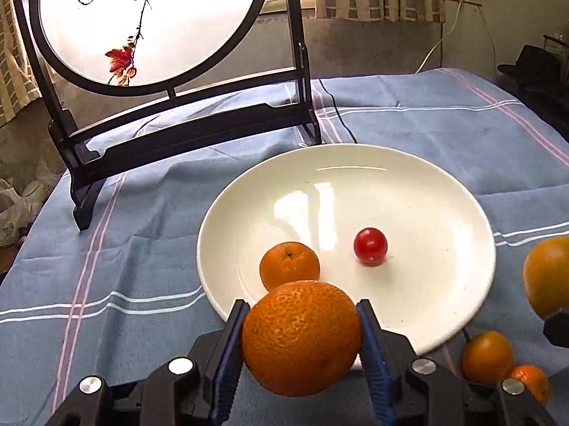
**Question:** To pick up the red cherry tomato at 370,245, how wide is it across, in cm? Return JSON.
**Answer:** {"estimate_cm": 2.8}

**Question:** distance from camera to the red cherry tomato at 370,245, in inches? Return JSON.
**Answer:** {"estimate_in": 9.5}

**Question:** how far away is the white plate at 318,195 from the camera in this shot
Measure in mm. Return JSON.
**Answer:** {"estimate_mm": 322}

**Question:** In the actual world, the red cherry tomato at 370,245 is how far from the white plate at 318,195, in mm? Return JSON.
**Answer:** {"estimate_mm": 101}

